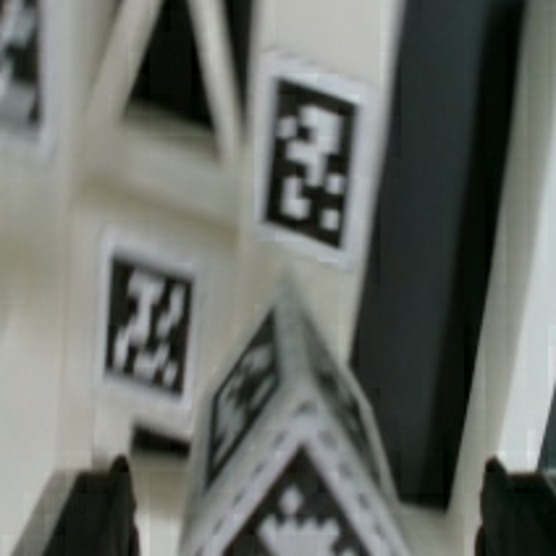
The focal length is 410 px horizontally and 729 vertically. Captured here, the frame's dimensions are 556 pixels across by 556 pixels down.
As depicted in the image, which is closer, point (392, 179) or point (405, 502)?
point (392, 179)

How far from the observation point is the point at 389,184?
0.199m

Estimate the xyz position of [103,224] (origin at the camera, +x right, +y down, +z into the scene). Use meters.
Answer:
(-0.043, -0.007, 0.102)

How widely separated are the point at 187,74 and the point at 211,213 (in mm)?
92

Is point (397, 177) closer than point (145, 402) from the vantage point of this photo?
No

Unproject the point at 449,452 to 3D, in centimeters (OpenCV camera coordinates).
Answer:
(9.4, 5.4, 22.7)

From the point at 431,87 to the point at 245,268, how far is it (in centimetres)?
12.7

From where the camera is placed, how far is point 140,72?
0.618 feet

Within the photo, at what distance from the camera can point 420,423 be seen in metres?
0.223

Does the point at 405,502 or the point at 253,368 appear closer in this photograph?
the point at 253,368

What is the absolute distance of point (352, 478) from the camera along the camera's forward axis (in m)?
0.073

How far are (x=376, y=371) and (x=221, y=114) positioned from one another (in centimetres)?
13.9

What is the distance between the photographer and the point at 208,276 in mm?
105

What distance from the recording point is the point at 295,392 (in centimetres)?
7.1

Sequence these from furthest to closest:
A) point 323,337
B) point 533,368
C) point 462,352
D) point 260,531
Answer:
point 462,352 → point 533,368 → point 323,337 → point 260,531

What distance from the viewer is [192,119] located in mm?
192

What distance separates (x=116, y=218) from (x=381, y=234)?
13.6 cm

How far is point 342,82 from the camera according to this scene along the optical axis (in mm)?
97

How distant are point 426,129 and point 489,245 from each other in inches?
1.87

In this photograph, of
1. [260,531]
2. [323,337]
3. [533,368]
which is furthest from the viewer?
[533,368]

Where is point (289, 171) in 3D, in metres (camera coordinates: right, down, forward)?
(0.003, -0.015, 0.100)

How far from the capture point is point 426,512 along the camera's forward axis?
0.231 metres

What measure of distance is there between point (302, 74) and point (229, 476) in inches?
2.11
